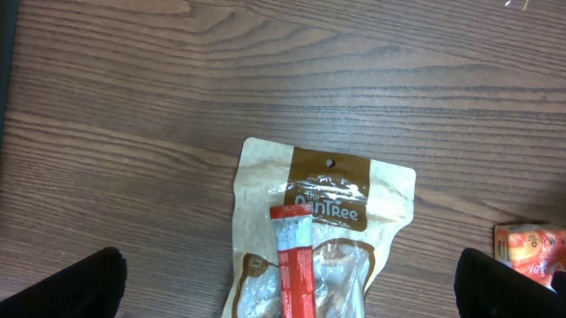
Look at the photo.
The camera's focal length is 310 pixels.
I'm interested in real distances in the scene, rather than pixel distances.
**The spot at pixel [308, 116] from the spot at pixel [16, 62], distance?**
0.258 meters

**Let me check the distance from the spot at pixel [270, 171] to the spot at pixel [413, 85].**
0.148 meters

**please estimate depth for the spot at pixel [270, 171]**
0.266 meters

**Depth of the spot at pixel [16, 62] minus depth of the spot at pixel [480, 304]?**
0.196 meters

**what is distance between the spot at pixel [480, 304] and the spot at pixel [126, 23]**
0.308 meters

